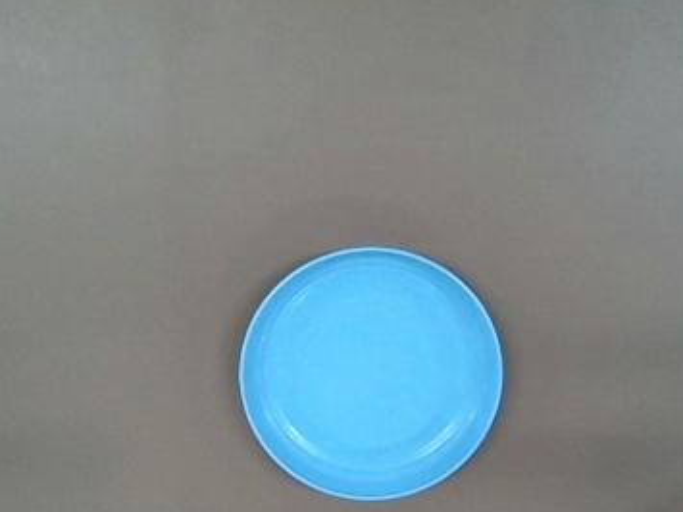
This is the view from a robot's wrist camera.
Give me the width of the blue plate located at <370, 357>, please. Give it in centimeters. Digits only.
19.8
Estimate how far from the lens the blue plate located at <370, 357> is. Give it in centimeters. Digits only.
57.6
